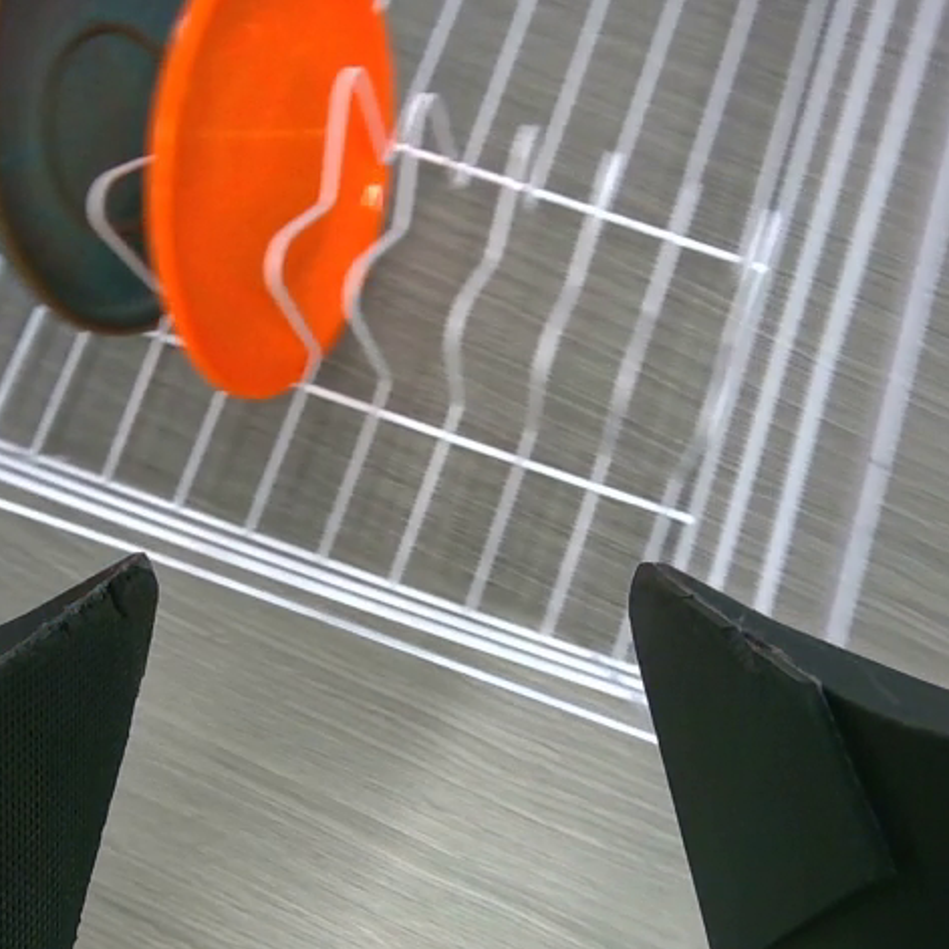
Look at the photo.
If the gripper's fingertips can go 9 cm, is the dark plate at (61, 67) close enough to reach in a straight line? Return JSON.
=> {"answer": false}
To bring the orange plate at (252, 65) into line with the stationary gripper, toward which side of the picture should it be moved? Return JSON.
=> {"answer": "right"}
